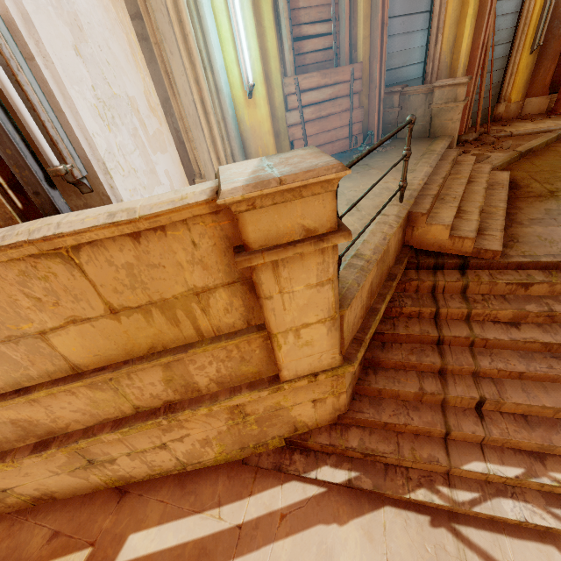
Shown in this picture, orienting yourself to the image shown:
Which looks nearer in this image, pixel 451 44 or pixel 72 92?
pixel 72 92

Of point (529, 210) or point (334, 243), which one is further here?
point (529, 210)

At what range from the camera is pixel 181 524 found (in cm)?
299

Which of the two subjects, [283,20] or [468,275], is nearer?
[468,275]

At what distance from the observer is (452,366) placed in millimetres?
3268

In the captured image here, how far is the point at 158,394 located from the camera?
2504mm

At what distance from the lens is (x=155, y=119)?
8.37 ft

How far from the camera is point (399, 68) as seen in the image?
6062mm

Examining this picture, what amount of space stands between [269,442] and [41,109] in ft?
12.1

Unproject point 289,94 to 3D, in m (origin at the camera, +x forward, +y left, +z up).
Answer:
(5.20, -0.17, 3.46)

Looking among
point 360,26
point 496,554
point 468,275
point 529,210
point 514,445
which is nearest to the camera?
point 496,554

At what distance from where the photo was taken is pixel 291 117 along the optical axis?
5246mm

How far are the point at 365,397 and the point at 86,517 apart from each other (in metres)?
3.37

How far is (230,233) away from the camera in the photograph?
181cm

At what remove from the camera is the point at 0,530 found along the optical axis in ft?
9.75

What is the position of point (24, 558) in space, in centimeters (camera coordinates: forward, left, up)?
(278, 253, -276)

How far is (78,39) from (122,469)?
3.88 meters

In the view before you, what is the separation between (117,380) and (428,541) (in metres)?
3.29

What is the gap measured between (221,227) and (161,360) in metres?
1.23

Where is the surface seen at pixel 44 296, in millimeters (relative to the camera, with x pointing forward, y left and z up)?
(1794, 1511, -104)

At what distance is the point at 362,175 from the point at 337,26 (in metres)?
2.81

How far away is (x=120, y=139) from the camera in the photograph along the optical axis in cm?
218

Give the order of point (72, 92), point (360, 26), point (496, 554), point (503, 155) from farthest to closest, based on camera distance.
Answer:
point (503, 155) → point (360, 26) → point (496, 554) → point (72, 92)
